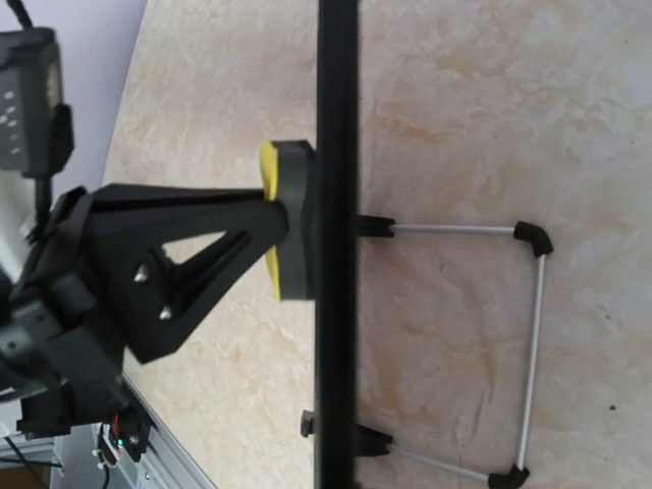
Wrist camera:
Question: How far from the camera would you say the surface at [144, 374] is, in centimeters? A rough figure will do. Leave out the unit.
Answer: 60

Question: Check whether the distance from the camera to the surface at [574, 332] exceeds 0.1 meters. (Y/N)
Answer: Y

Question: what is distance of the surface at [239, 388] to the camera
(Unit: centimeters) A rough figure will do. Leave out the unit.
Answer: 47

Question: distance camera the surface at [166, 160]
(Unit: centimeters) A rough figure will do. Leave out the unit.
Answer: 59

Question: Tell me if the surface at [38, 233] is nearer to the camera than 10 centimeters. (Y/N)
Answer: N

